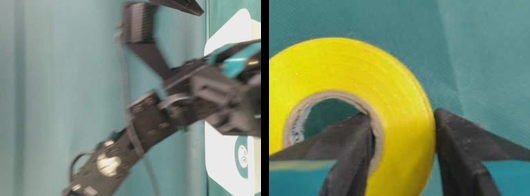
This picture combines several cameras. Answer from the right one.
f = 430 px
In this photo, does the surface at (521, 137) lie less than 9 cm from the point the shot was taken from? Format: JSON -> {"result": false}
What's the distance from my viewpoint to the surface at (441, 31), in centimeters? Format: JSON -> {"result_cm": 19.3}
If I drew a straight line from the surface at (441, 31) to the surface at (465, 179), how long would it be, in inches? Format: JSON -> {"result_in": 3.9}
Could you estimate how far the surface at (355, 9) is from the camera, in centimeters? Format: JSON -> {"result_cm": 19.5}
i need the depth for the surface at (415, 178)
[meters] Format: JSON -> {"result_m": 0.143}
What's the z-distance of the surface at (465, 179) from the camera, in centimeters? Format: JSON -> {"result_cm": 10.7}
